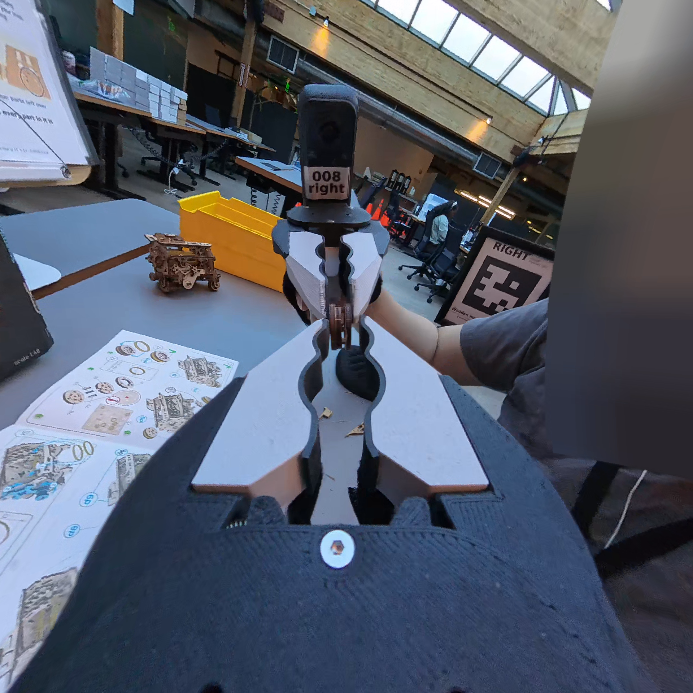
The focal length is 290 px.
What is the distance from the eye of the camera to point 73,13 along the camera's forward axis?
12.875 feet

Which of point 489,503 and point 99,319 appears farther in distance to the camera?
point 99,319

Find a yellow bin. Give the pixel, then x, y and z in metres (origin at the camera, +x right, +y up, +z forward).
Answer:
(232,232), at (-0.212, 0.212, 0.541)

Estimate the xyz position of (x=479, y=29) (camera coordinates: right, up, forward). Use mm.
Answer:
(2239, 5353, 4909)

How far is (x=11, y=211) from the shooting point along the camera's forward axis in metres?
1.842

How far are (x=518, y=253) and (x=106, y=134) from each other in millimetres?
3406

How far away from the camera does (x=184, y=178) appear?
4070 millimetres

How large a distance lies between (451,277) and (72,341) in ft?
13.536

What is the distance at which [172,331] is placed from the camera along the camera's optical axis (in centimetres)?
39.3

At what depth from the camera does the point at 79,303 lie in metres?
0.365

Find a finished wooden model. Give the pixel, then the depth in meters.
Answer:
(180, 266), 0.446 meters

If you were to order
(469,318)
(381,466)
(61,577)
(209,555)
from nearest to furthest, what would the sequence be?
(209,555), (381,466), (61,577), (469,318)

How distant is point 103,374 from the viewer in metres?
0.295

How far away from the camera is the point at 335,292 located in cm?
25.4

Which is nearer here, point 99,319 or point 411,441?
point 411,441

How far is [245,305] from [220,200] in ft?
1.121

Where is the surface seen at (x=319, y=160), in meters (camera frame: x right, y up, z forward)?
(-0.022, 0.150, 0.235)

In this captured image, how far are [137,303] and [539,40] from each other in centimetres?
502.4

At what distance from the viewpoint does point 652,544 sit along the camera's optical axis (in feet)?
0.723
